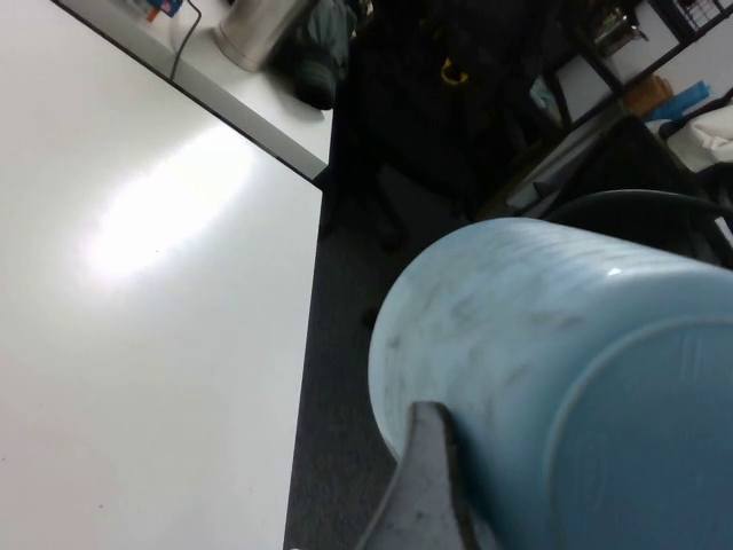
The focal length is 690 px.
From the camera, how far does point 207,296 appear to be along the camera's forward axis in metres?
0.684

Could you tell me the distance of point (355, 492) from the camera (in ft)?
5.158

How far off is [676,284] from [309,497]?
1.451 m

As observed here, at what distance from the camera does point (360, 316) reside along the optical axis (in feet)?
6.461

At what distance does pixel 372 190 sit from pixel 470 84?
17.91 inches

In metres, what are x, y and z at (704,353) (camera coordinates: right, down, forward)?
(0.048, 0.010, 0.097)

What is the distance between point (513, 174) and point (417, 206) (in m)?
0.586

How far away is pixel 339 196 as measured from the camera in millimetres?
2122

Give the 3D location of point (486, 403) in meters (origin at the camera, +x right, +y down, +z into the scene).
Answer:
(0.019, 0.018, 0.105)

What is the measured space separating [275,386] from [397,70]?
1340mm

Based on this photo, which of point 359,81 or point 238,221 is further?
point 359,81

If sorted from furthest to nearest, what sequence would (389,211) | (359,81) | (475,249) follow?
(389,211) > (359,81) > (475,249)

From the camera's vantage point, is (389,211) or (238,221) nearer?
(238,221)

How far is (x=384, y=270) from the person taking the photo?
2200mm

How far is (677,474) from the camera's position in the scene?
97 millimetres

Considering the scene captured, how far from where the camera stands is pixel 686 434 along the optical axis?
0.097 m

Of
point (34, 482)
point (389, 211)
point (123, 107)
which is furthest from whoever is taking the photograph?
point (389, 211)

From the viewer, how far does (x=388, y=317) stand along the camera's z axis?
15.7 centimetres

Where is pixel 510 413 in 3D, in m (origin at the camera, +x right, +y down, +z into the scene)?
(0.021, 0.018, 0.099)

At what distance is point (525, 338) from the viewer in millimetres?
105

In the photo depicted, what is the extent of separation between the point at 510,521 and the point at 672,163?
49.36 inches

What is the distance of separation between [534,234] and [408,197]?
249.3 cm
